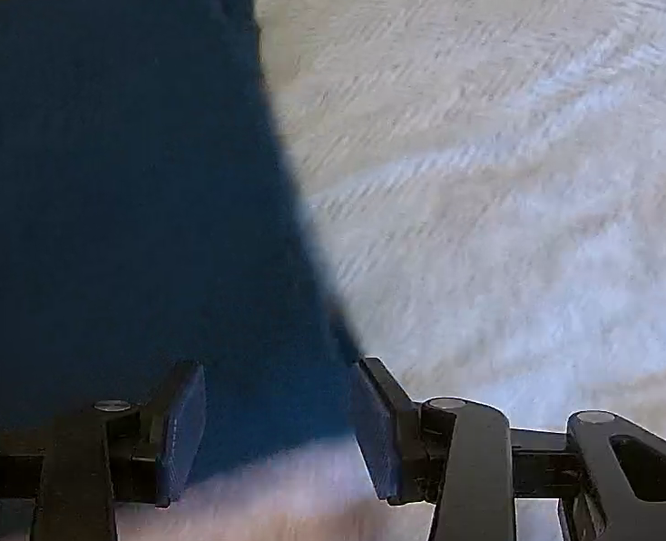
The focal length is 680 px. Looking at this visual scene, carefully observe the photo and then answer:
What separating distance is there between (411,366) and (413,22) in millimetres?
143

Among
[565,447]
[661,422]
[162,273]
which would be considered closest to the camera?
[565,447]

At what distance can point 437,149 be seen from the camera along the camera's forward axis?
0.252 metres

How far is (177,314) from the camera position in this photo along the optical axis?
0.245m

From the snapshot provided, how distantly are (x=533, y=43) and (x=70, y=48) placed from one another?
0.221m

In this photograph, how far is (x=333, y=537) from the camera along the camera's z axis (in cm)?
21.9

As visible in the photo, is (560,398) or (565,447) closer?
(565,447)

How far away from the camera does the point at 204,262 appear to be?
0.251m

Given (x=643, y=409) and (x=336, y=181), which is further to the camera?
(x=336, y=181)

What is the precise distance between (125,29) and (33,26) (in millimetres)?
63

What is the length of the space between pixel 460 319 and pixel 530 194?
0.052 metres

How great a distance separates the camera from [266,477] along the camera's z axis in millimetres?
225

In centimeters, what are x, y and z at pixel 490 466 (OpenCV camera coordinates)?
(2.0, 2.5, 8.2)

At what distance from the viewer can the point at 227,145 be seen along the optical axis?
0.874ft

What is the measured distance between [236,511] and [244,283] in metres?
0.082

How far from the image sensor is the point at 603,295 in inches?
8.79

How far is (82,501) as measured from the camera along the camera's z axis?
70mm

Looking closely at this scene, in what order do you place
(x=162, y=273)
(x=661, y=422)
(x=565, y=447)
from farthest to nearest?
(x=162, y=273) → (x=661, y=422) → (x=565, y=447)

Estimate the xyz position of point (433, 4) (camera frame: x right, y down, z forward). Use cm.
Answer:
(4.5, -11.3, 27.2)

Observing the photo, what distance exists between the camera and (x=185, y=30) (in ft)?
0.966

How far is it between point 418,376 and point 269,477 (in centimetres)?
6.2

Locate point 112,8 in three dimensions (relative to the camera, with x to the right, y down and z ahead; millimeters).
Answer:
(-110, -132, 311)

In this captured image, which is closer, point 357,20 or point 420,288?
point 420,288
